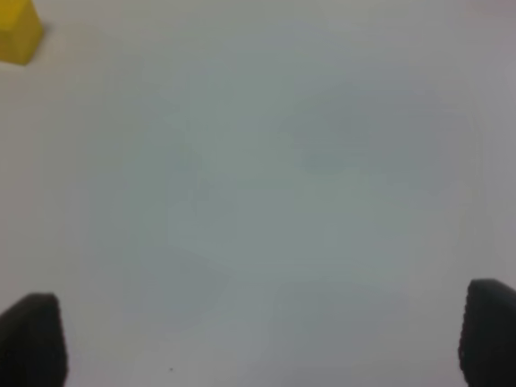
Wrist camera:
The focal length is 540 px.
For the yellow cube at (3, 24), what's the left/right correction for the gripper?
left 0.169 m
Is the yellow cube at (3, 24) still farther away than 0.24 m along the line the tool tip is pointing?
yes
